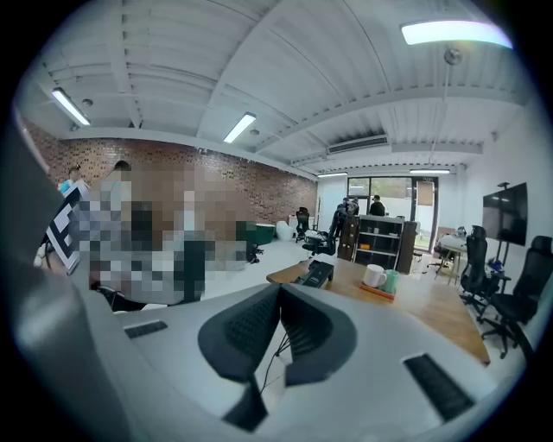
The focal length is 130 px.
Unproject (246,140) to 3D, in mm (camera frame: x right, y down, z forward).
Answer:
(-809, -2064, 3020)

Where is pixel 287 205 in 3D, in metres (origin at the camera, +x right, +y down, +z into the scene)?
(0.336, -0.503, 4.647)

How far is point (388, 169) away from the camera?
3.322 m

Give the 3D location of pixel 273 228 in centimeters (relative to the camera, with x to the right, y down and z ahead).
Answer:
(-12.7, 24.1, 365.9)

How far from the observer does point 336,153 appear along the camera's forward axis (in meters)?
2.727

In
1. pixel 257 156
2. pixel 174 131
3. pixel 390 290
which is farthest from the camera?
pixel 257 156

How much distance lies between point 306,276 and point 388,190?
16.156 ft

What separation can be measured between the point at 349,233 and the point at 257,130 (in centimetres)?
243.2

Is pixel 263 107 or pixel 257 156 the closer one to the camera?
pixel 263 107

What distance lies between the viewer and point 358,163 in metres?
3.822

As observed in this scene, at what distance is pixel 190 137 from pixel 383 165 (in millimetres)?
5597

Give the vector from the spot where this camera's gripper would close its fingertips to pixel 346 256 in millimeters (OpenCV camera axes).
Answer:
(1185, 588, 1955)

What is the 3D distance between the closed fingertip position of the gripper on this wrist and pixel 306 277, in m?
0.502

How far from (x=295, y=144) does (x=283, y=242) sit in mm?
2756

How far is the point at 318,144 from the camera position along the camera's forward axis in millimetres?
2927

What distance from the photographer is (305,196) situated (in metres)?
5.248

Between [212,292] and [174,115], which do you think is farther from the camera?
[174,115]

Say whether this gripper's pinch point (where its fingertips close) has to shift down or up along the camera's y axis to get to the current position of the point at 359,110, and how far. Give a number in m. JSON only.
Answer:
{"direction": "up", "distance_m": 1.641}

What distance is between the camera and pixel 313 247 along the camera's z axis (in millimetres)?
2074

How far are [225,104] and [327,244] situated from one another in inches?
114.32

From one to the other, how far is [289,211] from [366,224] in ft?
9.999

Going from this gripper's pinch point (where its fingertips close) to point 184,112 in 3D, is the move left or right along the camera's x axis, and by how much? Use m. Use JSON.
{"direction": "left", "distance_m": 1.731}

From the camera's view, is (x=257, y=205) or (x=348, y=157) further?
(x=257, y=205)

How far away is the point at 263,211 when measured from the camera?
3.997 metres

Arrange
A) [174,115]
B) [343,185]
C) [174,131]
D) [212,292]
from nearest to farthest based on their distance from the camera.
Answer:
[212,292]
[174,115]
[174,131]
[343,185]

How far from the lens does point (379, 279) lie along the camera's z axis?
0.470m

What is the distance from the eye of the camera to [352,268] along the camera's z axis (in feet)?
2.431
